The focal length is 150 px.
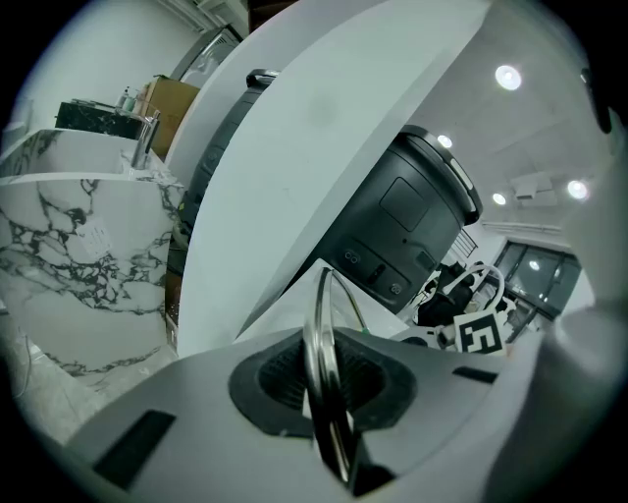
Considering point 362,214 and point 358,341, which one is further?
point 362,214

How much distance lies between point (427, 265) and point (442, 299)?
2.657 ft

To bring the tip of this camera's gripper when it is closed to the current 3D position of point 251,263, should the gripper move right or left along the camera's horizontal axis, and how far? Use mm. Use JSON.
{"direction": "left", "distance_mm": 113}

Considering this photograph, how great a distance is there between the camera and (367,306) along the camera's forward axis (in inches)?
14.55

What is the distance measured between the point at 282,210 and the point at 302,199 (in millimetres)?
34

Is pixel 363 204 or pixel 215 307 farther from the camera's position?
pixel 363 204

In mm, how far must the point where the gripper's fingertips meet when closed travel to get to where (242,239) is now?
189

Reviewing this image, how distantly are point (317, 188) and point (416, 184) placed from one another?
414 mm

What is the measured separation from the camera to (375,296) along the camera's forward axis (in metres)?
0.53

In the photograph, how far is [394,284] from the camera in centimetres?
50.9

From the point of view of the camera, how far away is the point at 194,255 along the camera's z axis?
26.9 cm

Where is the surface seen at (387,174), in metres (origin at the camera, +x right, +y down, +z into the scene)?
(0.229, -0.242, 0.415)

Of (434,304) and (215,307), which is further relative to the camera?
(434,304)

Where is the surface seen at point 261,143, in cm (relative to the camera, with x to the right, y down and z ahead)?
(-8.5, -16.7, 19.6)

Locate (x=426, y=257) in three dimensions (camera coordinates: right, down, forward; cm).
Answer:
(41.3, 2.9, 47.5)

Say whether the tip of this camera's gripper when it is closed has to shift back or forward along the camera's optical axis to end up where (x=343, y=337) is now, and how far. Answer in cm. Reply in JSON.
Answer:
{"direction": "back", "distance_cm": 2.5}

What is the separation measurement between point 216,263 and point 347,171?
282mm

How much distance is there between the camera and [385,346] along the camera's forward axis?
66mm

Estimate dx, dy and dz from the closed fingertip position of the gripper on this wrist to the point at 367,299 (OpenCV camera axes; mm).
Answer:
(135, 81, 272)

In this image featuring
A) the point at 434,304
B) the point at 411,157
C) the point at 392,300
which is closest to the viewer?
the point at 411,157

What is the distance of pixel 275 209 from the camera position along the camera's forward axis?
20.8 cm

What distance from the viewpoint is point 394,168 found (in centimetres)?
40.5

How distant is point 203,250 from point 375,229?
18.56 inches

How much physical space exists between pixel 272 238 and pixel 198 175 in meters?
0.73

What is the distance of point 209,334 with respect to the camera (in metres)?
0.30

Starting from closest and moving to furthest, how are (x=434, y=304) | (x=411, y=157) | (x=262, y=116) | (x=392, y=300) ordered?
(x=262, y=116) < (x=411, y=157) < (x=392, y=300) < (x=434, y=304)

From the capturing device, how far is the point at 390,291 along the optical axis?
51.9 cm
